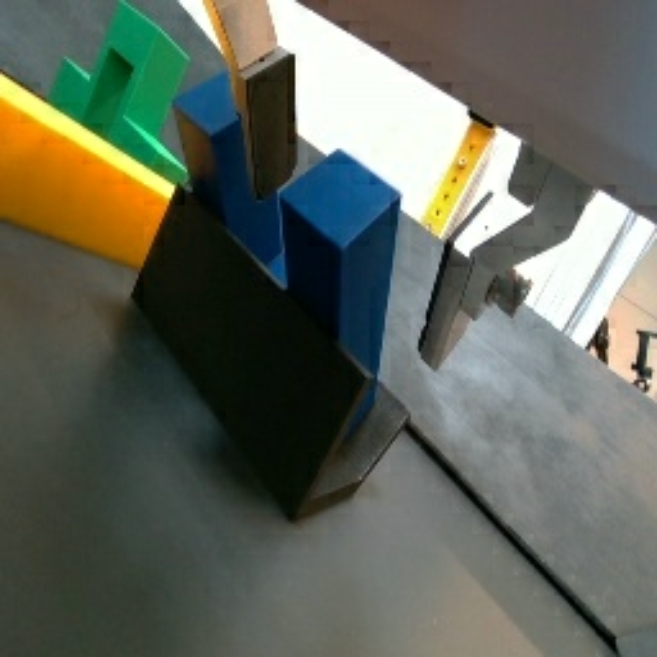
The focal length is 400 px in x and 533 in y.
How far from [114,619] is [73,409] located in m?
0.054

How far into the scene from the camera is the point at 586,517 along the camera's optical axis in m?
0.323

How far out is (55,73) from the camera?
37.7 cm

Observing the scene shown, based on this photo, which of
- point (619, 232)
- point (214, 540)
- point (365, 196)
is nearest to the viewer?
point (214, 540)

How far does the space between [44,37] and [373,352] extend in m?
0.402

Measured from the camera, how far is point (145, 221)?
0.719 ft

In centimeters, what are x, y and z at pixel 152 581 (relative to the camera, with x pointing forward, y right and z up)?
(9.1, -3.8, -4.3)

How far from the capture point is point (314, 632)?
0.364 ft

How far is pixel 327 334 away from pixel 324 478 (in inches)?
1.97

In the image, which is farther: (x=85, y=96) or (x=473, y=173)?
(x=473, y=173)

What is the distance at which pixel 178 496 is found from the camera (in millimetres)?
116

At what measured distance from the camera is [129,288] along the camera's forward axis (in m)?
0.203

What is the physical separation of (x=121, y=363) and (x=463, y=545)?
0.668ft

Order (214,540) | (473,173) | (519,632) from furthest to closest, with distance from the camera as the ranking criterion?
(473,173)
(519,632)
(214,540)

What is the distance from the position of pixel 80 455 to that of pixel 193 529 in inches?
1.30

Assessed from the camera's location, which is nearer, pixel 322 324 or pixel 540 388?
pixel 322 324

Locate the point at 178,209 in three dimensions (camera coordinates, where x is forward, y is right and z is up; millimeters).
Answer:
(187, -67, 43)

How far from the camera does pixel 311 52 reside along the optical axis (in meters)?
0.730

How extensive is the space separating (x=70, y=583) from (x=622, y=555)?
0.377 meters

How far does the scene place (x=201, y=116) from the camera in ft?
0.528

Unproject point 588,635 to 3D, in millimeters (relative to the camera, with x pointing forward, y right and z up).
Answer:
(269, 181, -154)

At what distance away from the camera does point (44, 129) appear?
16.7 centimetres

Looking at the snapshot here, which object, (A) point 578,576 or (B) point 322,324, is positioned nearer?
(B) point 322,324
